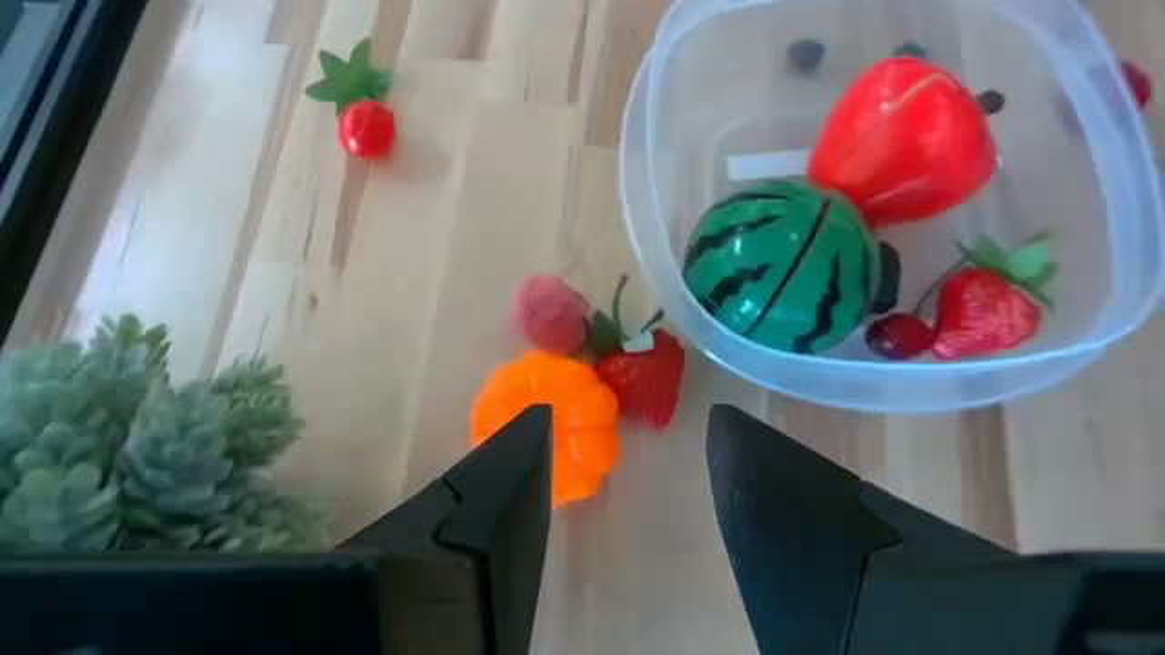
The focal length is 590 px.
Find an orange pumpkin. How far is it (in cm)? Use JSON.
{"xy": [543, 379], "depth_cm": 19.6}
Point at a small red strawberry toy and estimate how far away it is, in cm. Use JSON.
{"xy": [641, 361], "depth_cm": 20.3}
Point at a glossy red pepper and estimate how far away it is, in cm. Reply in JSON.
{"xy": [903, 153], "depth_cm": 19.8}
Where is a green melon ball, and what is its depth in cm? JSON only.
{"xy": [783, 257], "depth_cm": 17.3}
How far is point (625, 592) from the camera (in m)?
0.20
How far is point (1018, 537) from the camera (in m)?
0.20
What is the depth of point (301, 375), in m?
0.23
